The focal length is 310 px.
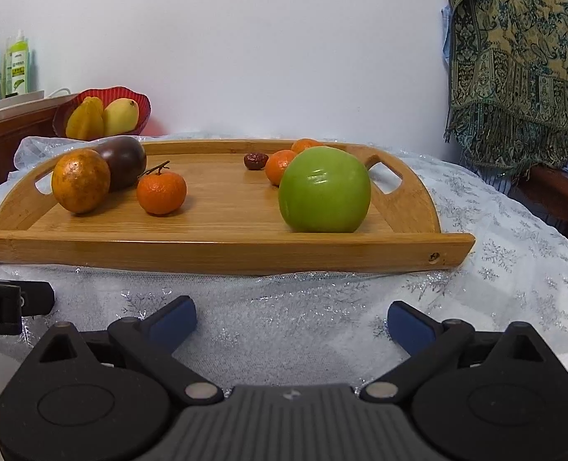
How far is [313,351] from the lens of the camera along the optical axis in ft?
0.45

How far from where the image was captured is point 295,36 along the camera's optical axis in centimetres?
60.5

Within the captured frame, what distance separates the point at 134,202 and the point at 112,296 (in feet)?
0.38

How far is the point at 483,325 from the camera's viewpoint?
0.483 feet

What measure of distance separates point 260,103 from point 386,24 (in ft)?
1.20

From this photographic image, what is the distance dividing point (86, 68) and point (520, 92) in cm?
110.3

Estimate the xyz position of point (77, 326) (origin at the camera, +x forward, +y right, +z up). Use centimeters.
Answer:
(13.3, -11.1, -5.2)

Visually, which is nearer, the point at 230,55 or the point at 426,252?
the point at 426,252

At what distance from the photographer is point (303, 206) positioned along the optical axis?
0.18 metres

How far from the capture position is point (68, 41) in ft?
1.84

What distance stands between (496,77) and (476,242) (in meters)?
0.52

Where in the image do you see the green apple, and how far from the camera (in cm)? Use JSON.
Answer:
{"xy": [324, 189], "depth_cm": 17.2}

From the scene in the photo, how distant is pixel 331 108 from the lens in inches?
26.96

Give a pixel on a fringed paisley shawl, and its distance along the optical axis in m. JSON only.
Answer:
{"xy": [525, 67], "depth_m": 0.506}

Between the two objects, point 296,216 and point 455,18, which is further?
point 455,18

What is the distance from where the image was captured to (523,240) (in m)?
0.24

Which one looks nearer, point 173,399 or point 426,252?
point 173,399

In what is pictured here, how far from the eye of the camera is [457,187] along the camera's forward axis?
0.37 meters

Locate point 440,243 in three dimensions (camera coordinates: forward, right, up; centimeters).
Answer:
(17.6, 9.8, -0.8)
